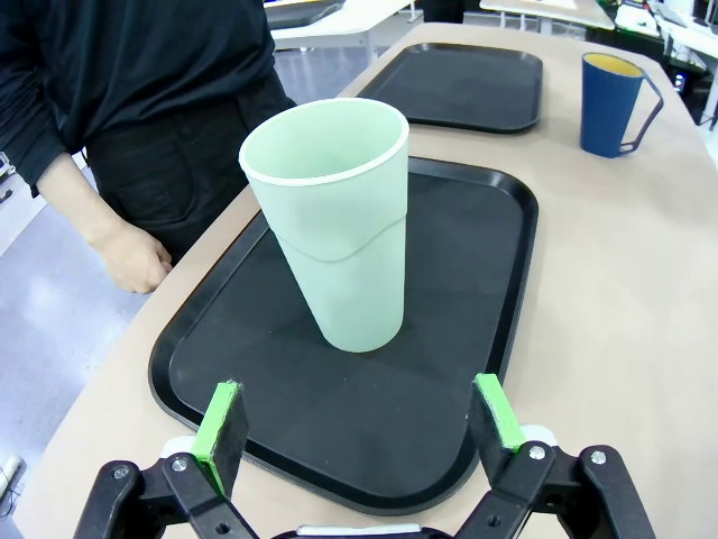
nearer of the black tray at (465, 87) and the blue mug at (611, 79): blue mug
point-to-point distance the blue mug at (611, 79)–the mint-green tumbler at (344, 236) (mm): 370
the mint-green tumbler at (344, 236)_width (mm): 76
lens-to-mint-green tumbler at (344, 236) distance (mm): 197
